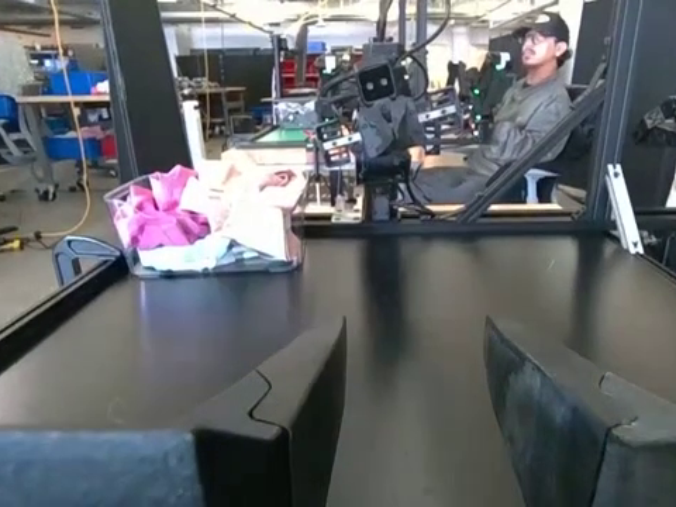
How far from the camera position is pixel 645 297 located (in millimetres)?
498

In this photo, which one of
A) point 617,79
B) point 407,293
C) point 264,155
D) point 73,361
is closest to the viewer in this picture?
point 73,361

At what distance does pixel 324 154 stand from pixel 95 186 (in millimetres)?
5054

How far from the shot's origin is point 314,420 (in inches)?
2.79

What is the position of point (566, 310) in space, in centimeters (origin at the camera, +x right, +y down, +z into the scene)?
(25.4, 6.3, 48.4)

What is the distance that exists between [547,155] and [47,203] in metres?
5.225

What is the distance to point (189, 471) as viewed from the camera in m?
0.036

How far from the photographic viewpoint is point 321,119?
57.7cm

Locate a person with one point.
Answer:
[517, 119]

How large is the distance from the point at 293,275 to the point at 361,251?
12.5cm

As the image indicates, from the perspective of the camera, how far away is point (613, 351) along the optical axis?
40.4cm

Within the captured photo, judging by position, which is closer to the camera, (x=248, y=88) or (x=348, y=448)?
(x=348, y=448)

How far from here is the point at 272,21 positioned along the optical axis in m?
4.308

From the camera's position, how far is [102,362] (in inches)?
17.84

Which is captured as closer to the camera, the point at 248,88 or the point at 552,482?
the point at 552,482

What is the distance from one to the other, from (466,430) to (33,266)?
3.706m

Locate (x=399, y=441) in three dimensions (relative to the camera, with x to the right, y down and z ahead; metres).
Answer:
(0.044, 0.134, 0.321)

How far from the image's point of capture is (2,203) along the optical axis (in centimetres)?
486.4
